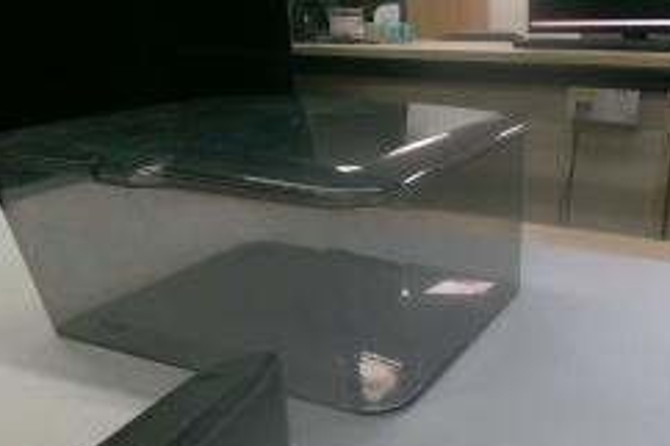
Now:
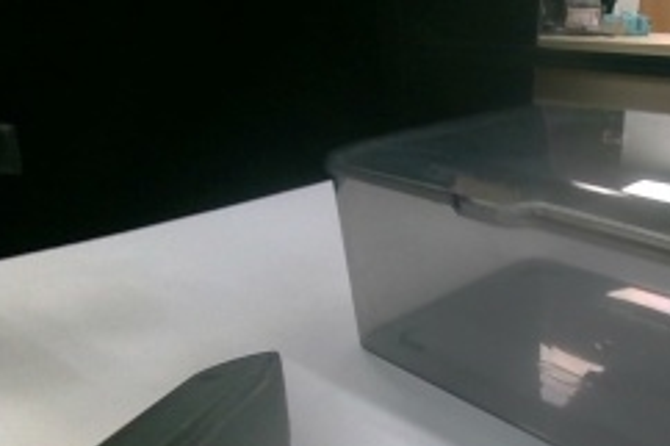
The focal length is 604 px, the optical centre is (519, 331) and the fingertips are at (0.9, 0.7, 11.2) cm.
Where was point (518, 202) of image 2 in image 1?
[146, 165]
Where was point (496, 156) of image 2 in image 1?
[145, 133]
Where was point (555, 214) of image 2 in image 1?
[175, 172]
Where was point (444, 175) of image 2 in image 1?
[85, 151]
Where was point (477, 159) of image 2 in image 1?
[123, 136]
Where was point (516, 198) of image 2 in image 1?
[145, 162]
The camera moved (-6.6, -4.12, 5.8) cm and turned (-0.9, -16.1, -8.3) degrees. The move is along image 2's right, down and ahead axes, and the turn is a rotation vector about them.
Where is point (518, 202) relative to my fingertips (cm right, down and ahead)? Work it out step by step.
Match in image 1: (146, 165)
Lens distortion: small
Corrected for the turn = (146, 165) rotated by (0.9, 16.1, 8.3) degrees = (373, 139)
Disparity in x = 373 − 518 = -145 px
Pixels from centre = 373 − 519 = -146 px
Depth = (focal length × move right − pixels from centre × move ahead) / disparity = (604 × (-6.6) − (-146) × 5.8) / (-145) = (-3986.4 − (-846.8)) / (-145) = -3139.6 / (-145) = 21.7 cm
Right of the camera = (x − centre x) × depth / focal length = (518 − 519) × 21.7 / 604 = 0.0 cm
Down from the camera = (y − centre y) × depth / focal length = (202 − 331) × 21.7 / 604 = -4.6 cm
From the fingertips = (right, down, depth) − fingertips = (0.0, -4.6, 21.7) − (0.9, 0.7, 11.2) = (-0.9, -5.3, 10.5) cm
Between the fingers? no
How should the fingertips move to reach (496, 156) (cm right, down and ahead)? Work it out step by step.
Match in image 1: (145, 133)
Lens distortion: small
Corrected for the turn = (145, 133) rotated by (0.9, 16.1, 8.3) degrees = (376, 110)
Disparity in x = 376 − 496 = -120 px
Pixels from centre = 376 − 519 = -143 px
Depth = (focal length × move right − pixels from centre × move ahead) / disparity = (604 × (-6.6) − (-143) × 5.8) / (-120) = (-3986.4 − (-829.4)) / (-120) = -3157 / (-120) = 26.3 cm
Right of the camera = (x − centre x) × depth / focal length = (496 − 519) × 26.3 / 604 = -1.0 cm
Down from the camera = (y − centre y) × depth / focal length = (156 − 331) × 26.3 / 604 = -7.6 cm
From the fingertips = (right, down, depth) − fingertips = (-1.0, -7.6, 26.3) − (0.9, 0.7, 11.2) = (-1.9, -8.3, 15.1) cm
Between the fingers? no
